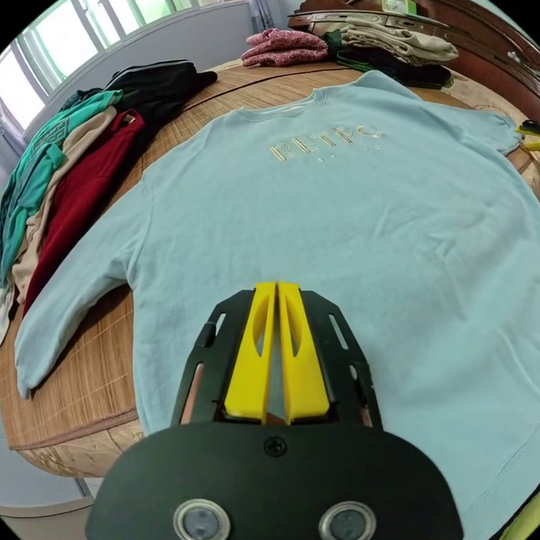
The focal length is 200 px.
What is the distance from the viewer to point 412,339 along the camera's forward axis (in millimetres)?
159

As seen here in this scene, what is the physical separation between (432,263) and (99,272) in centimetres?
42.8

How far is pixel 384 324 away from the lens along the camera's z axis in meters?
0.171

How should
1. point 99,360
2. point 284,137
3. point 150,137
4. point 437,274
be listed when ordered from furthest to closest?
point 150,137 → point 284,137 → point 99,360 → point 437,274

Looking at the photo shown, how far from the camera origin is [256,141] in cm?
36.3

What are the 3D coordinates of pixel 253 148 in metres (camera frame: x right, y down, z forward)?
(-0.033, -0.231, 0.350)

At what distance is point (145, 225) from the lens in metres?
0.297

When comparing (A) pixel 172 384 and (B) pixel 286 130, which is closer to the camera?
(A) pixel 172 384

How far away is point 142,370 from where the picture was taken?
0.607ft

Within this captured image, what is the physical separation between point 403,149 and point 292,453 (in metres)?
0.431

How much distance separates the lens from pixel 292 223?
0.805 ft

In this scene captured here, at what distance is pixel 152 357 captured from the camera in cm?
19.3

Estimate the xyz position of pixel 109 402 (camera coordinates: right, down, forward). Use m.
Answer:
(-0.228, 0.178, 0.188)

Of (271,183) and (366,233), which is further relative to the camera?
(271,183)

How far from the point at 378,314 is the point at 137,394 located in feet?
0.911

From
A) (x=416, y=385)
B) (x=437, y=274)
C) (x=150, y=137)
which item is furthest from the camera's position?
(x=150, y=137)

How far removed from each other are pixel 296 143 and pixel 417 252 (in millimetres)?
279

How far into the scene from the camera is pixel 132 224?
1.090 ft

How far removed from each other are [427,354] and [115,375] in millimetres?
378

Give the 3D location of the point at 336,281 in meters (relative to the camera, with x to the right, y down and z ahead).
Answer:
(0.067, 0.011, 0.199)

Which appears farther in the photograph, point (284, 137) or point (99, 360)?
point (284, 137)

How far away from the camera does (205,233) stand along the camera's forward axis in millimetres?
265

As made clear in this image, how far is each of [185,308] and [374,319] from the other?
0.670ft
